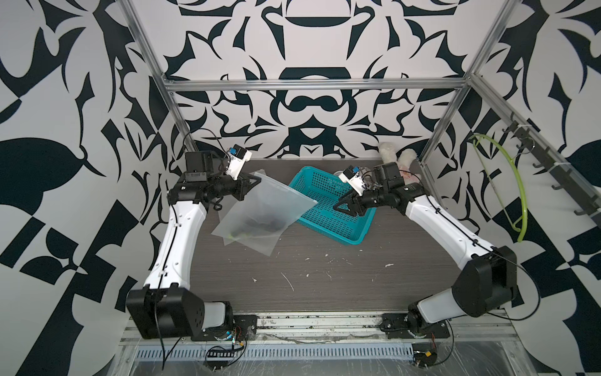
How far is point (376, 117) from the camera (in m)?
1.088
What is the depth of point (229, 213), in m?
0.820
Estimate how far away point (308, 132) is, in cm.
114.5
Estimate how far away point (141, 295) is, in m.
0.391
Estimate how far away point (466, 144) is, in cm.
96.0
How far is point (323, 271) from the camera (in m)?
0.867
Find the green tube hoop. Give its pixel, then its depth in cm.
(480, 136), 84.8 cm
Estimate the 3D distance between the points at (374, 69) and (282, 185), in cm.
57.9
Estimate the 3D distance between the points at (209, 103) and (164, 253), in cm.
75.6
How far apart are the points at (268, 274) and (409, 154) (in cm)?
83.6
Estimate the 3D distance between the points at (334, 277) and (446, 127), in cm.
83.7
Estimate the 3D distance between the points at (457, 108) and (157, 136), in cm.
123.3
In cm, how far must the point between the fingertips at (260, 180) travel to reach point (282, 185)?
7.5
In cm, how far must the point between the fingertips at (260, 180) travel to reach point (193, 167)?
21.8
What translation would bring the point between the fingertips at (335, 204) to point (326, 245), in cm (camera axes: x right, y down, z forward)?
-1.7, 17.6, 14.2
